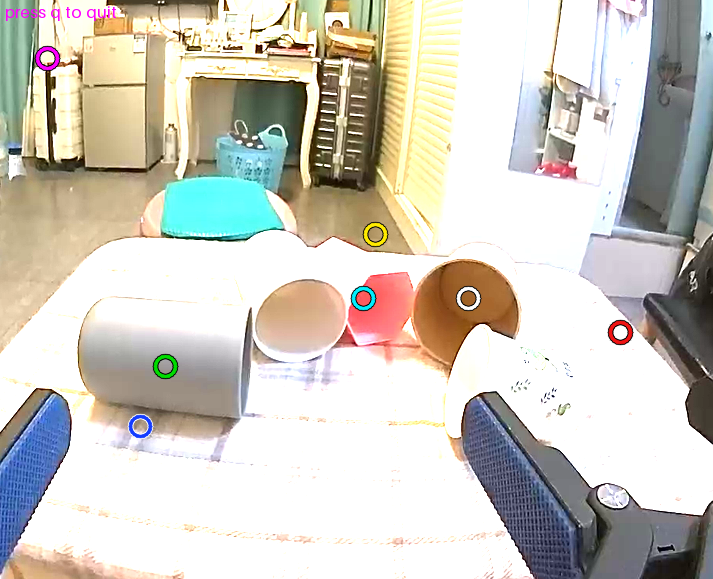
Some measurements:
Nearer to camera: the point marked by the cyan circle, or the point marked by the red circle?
Looks like the point marked by the cyan circle.
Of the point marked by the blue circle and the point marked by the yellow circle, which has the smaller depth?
Looks like the point marked by the blue circle.
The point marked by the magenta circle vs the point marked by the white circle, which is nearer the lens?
I'd say the point marked by the white circle.
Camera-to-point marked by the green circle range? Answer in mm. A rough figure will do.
It's about 249 mm away.
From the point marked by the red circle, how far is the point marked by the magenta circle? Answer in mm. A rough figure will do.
Looks like 3353 mm.
